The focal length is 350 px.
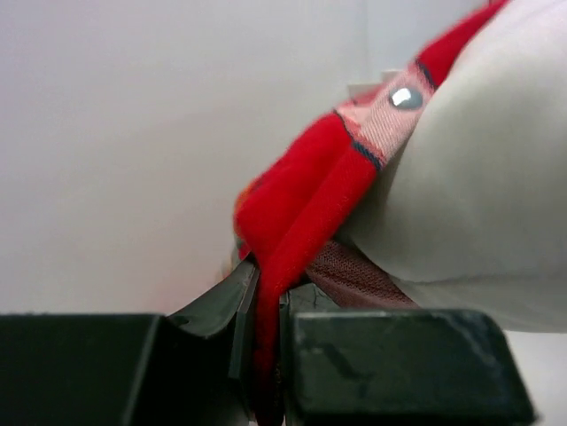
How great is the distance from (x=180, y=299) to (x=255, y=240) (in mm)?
587

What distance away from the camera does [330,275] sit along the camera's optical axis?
148mm

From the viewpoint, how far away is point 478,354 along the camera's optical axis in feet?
0.105

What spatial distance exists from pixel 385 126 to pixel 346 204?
3.2 centimetres

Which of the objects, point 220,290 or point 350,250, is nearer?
point 220,290

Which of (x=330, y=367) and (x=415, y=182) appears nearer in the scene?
(x=330, y=367)

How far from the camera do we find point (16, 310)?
1.537 feet

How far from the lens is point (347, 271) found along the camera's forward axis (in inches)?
5.85

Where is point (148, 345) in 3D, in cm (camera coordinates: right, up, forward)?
(-1.4, -1.3, 3.6)

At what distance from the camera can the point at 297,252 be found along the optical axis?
0.365 ft

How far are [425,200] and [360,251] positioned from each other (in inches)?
1.60

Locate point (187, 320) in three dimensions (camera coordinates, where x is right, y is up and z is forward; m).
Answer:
(-0.021, -0.022, 0.073)

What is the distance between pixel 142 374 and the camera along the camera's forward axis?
1.33 inches

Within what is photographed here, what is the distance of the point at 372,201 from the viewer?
14.0 cm

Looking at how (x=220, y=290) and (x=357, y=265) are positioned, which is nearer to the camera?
(x=220, y=290)

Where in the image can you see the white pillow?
[478,177]

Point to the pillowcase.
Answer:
(306, 204)

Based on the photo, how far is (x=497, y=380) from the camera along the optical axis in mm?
31

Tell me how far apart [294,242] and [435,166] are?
2.13 inches
